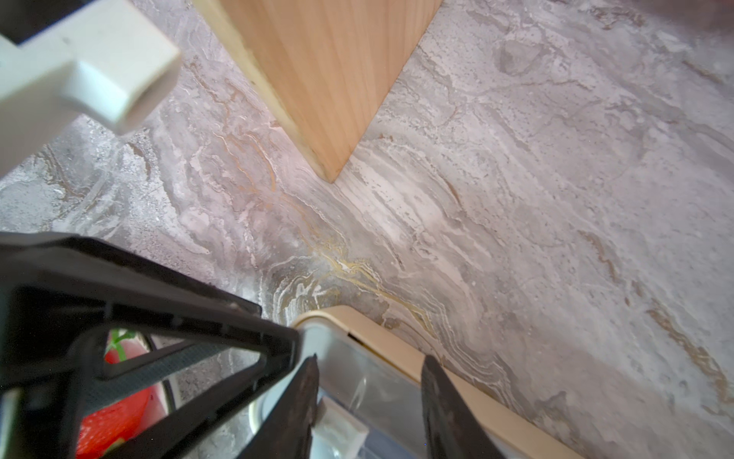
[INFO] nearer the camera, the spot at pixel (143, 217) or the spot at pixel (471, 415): the spot at pixel (471, 415)
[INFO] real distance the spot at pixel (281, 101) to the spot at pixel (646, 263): 22 centimetres
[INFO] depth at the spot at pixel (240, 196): 19 centimetres
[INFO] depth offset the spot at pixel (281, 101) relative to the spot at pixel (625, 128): -7 centimetres
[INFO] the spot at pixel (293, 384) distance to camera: 8 centimetres
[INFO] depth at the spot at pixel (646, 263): 16 centimetres
